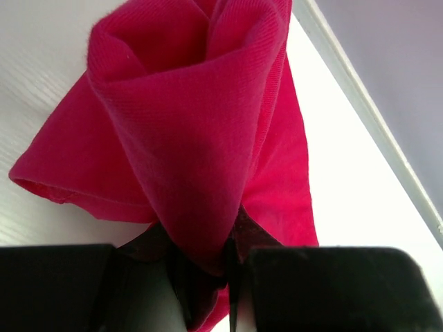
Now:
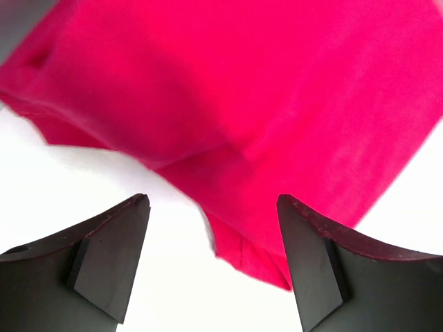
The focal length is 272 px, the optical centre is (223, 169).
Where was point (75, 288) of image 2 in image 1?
on the gripper
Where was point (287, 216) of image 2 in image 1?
on the gripper
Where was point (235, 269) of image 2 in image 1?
hidden
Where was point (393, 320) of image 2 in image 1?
on the gripper
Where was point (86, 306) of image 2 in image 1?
on the gripper
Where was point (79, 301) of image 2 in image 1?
on the gripper
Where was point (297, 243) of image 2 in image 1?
on the gripper
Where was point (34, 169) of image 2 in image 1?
out of view
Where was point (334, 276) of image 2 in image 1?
on the gripper
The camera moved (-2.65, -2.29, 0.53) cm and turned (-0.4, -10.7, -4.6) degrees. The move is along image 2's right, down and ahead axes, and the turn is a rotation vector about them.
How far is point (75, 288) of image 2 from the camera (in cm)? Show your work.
In image 1: it moves with the camera, so can't triangulate
Depth by eye ≈ 7.7 cm
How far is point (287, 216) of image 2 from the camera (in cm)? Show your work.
In image 1: it moves with the camera, so can't triangulate
Depth by eye ≈ 13.2 cm
